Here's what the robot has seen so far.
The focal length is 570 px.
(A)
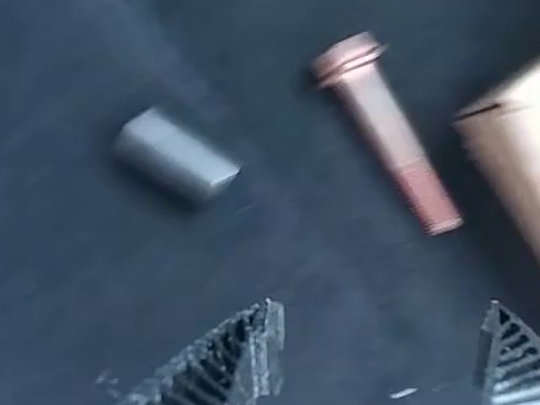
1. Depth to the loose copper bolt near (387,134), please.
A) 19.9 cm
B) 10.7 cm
A
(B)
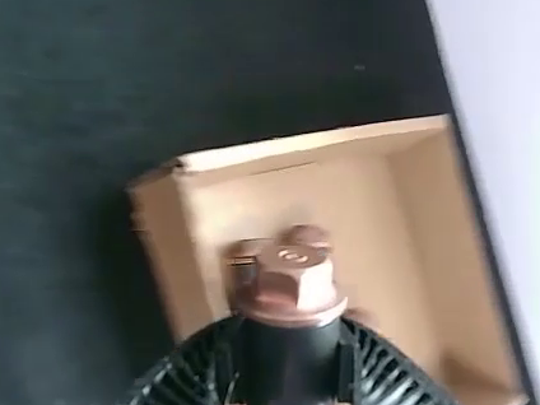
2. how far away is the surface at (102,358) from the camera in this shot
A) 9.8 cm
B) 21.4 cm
B
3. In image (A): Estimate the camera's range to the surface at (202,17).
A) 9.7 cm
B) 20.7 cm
B
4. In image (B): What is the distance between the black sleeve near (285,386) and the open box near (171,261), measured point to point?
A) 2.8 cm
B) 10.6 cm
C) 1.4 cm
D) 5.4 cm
B
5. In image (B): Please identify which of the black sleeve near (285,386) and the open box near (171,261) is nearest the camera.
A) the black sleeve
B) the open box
A
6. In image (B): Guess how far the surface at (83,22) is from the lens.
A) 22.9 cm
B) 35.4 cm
A
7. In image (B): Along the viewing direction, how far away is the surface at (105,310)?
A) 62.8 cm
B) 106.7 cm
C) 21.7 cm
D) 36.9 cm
C
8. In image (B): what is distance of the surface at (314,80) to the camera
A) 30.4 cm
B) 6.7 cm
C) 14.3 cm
A
